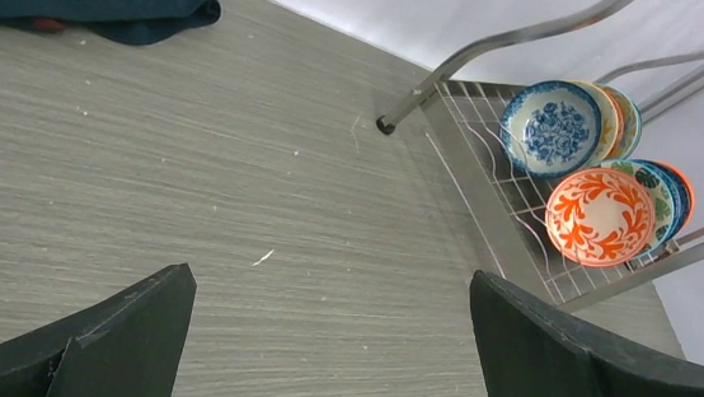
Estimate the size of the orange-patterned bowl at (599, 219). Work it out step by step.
Real size ≈ 11.4 cm
Opposite edges: (600, 168), (600, 266)
Size in the image = 266 − 168 = 98 px
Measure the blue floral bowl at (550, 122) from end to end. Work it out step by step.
Real size ≈ 11.6 cm
Opposite edges: (501, 129), (601, 129)
Size in the image = 601 − 501 = 100 px
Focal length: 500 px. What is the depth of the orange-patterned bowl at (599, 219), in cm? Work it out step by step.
Depth = focal length × real size / size in the image = 500 × 11.4 / 98 = 58.2 cm
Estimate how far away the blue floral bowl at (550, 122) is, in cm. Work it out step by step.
Depth = focal length × real size / size in the image = 500 × 11.6 / 100 = 58.0 cm
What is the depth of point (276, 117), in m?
0.487
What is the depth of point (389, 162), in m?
0.552
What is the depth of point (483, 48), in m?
0.471
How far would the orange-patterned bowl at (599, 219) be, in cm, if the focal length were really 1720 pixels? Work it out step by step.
Depth = focal length × real size / size in the image = 1720 × 11.4 / 98 = 200.1 cm
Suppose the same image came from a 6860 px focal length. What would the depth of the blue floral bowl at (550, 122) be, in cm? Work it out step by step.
Depth = focal length × real size / size in the image = 6860 × 11.6 / 100 = 795.8 cm
